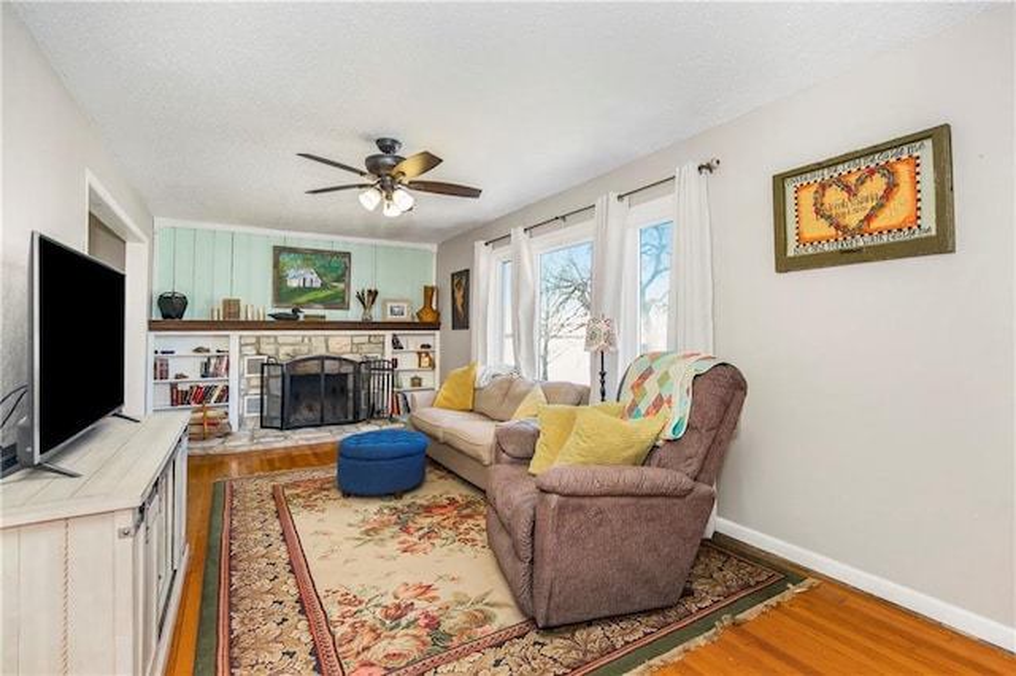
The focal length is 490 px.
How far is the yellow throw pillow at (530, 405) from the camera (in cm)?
363.5
